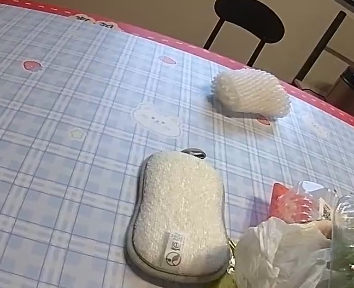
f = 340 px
depth from camera for the surface at 157,257 -> 26.4 centimeters
am i right that the surface at 260,211 is further from camera than the black stool located at 249,20 -> No
Straight-line distance, the surface at 44,192 to the black stool located at 249,20? -> 96.8 centimeters
In terms of distance to the camera, which is greater: the surface at 18,152 or the surface at 294,4? -> The surface at 294,4
Can you tell how far the surface at 44,192 is from the camera? -> 29.3 centimeters
